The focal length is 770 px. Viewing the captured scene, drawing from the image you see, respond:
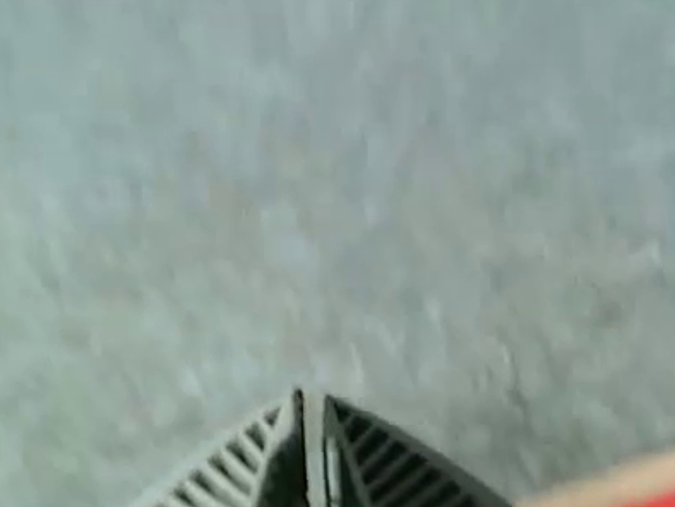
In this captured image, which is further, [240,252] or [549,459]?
[240,252]

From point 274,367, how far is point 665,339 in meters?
0.121

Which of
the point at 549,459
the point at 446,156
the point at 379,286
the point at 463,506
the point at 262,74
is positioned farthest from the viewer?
the point at 262,74

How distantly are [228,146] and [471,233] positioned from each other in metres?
0.097

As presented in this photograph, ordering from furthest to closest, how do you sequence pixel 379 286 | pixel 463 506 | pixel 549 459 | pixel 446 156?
pixel 446 156, pixel 379 286, pixel 549 459, pixel 463 506

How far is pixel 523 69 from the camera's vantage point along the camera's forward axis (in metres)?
0.314

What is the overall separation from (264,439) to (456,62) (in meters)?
0.239

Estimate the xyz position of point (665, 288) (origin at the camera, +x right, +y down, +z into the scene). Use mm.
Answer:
(107, 11, 245)

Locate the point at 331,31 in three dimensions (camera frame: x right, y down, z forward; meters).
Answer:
(-0.002, -0.093, 0.332)

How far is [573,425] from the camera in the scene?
219mm

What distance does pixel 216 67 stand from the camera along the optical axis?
321 millimetres

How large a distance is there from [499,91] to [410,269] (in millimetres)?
95

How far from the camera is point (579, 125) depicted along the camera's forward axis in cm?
29.0

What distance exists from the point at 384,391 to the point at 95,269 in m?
0.105

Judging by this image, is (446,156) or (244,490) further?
(446,156)

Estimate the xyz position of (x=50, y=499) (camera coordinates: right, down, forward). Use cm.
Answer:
(-7.7, 6.7, 21.2)

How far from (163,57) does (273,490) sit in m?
0.259

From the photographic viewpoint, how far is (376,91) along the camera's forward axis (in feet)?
1.013

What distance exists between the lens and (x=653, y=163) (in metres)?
0.276

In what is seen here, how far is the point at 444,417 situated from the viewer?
0.729ft

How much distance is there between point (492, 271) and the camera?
0.253m

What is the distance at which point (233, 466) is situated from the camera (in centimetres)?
10.1

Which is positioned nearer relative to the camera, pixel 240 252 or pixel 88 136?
pixel 240 252
